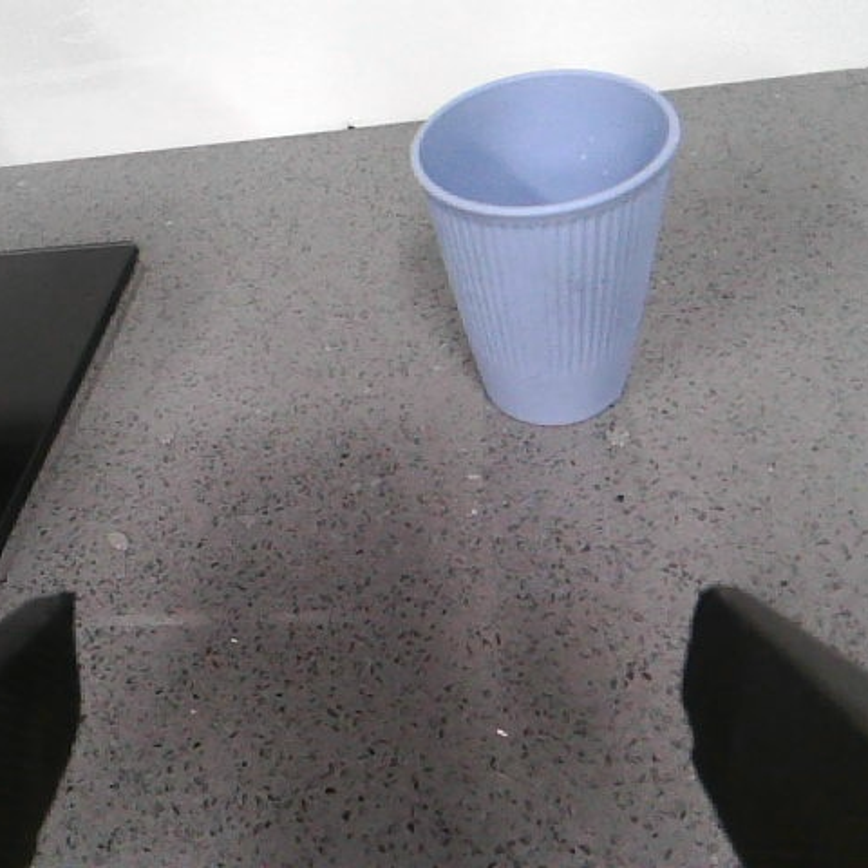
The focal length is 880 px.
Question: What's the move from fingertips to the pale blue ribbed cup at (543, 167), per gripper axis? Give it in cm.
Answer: right by 5.5 centimetres / up by 4.3 centimetres / forward by 21.7 centimetres

